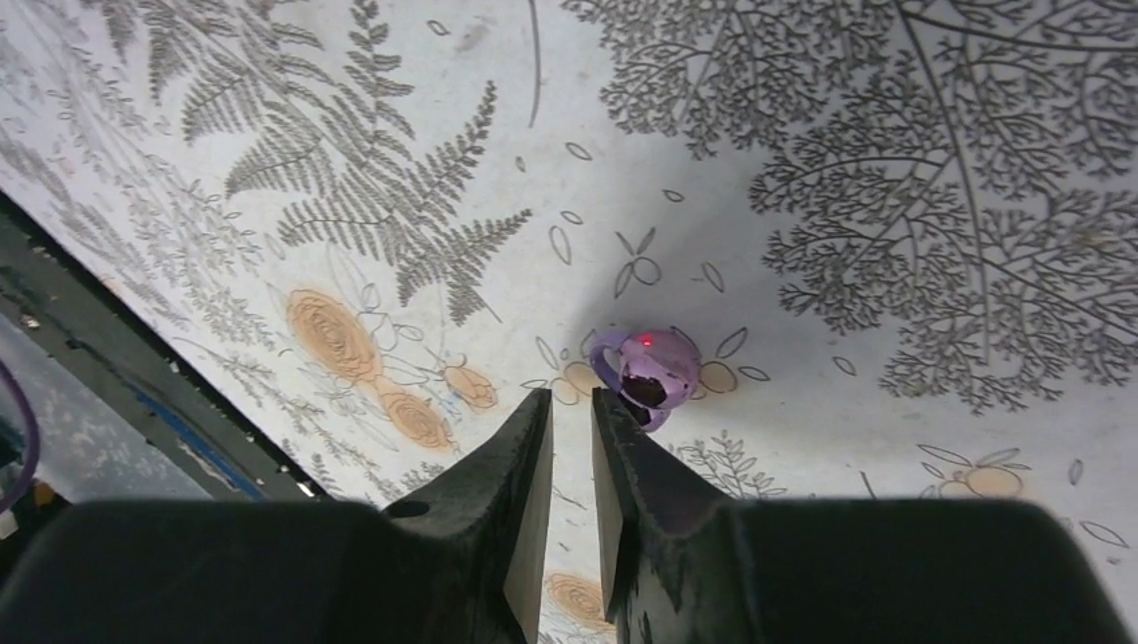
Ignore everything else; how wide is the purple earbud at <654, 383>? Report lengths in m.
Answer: 0.02m, roughly.
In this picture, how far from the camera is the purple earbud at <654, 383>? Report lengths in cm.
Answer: I'd estimate 13cm.
